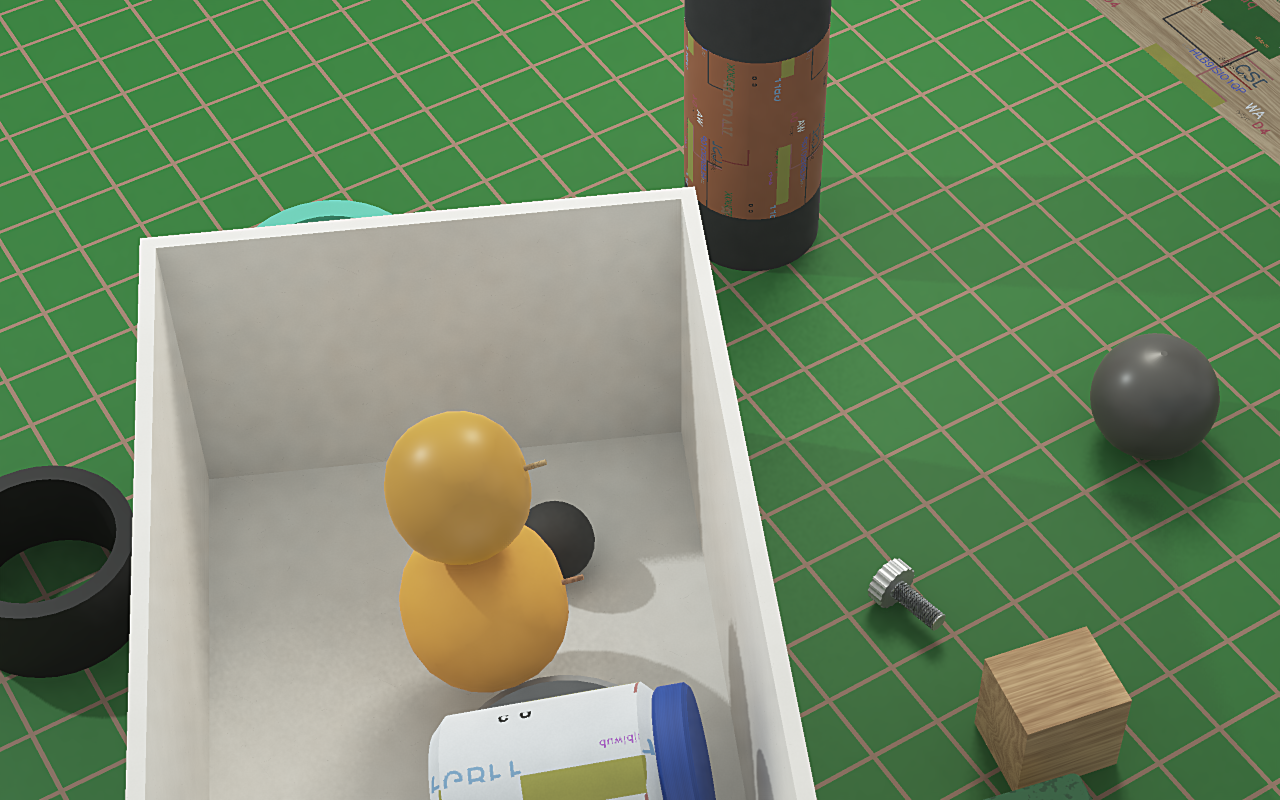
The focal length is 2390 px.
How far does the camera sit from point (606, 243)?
44.9in
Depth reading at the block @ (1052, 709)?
42.2in
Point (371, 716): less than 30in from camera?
No
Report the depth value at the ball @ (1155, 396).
46.8in
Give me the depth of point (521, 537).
42.6in
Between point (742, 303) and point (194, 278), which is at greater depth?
Point (742, 303)
